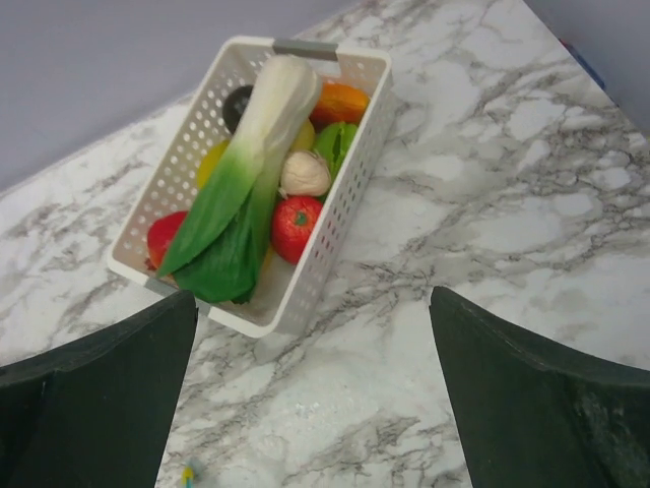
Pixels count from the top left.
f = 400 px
Q1. can u tell if the red tomato @ 297,214 is left or right of gripper
A1. left

Q2. Under 40cm from my fingertips to the green-and-white vegetable @ 219,244?
A2. yes

Q3. Is the garlic bulb @ 306,173 less than 46cm away from the gripper tips or not?
A3. yes

